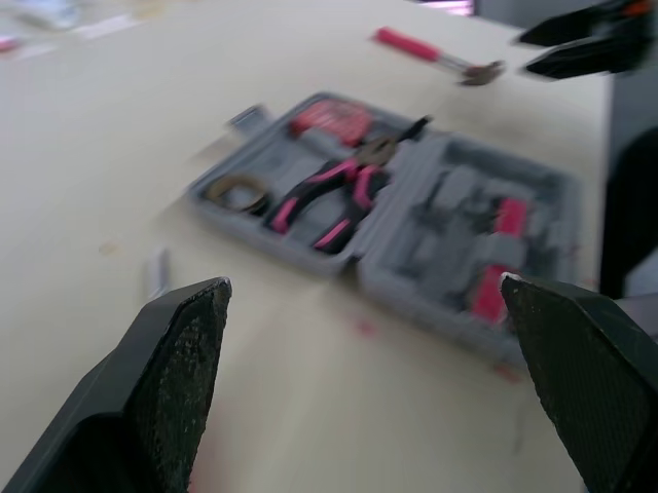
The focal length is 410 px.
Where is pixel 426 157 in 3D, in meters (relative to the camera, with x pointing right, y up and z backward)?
(0.075, 0.073, -0.320)

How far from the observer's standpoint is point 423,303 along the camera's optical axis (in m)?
0.216

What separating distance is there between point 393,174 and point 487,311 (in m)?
0.127

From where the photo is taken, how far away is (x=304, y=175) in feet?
0.981

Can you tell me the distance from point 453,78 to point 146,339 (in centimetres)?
51.6

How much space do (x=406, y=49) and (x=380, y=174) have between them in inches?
12.41

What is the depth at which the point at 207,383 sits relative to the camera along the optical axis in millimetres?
83

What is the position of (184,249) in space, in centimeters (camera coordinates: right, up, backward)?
(-9.2, 0.0, -24.9)

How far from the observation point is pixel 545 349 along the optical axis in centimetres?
8.4

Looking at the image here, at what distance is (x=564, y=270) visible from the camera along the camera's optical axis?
0.820 ft

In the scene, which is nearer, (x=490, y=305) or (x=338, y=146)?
(x=490, y=305)

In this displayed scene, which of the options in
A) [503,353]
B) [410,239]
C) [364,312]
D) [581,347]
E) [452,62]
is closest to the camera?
[581,347]

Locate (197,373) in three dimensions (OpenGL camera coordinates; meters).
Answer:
(-0.026, -0.024, -0.077)

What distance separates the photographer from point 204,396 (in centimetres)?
8.0

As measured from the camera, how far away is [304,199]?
0.273m

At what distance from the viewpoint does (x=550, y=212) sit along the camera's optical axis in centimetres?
30.3

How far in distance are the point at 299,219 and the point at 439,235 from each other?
0.096m

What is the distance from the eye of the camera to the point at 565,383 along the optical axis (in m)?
0.077

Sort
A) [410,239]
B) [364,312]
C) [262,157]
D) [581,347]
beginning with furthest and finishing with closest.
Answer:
1. [262,157]
2. [410,239]
3. [364,312]
4. [581,347]

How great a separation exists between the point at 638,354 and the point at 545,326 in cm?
2.3

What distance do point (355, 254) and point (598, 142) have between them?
332 mm

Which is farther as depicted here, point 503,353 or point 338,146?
point 338,146
